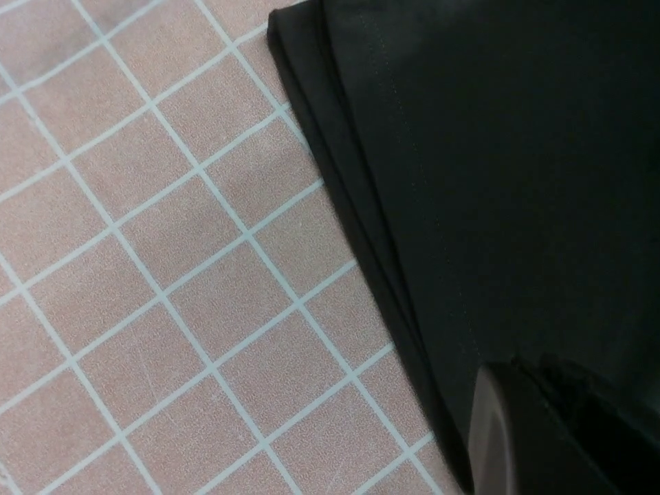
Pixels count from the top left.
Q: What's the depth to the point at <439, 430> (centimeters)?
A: 26.6
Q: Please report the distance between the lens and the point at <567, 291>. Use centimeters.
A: 28.0
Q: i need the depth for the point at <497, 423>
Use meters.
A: 0.102
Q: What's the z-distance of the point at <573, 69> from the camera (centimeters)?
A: 30.0
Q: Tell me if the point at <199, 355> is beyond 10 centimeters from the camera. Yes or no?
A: yes
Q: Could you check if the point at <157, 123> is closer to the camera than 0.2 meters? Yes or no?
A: no
